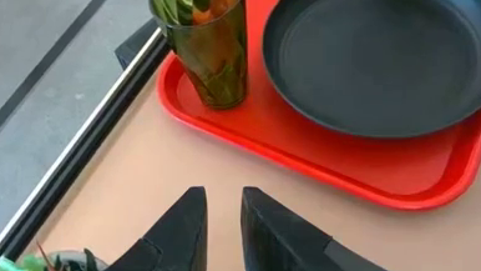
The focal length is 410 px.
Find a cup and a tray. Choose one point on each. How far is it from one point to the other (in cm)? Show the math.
Cup: pixel (198, 9), depth ≈ 43.7 cm
Tray: pixel (409, 174), depth ≈ 40.1 cm
Difference across the image ≈ 27.2 cm
Depth difference = 43.7 − 40.1 = 3.6 cm
Total distance = √(difference across the image² + depth difference²) = √(27.2² + 3.6²) = 27.4 cm
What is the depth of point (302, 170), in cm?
40.8
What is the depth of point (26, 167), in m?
1.627
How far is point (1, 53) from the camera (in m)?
2.053
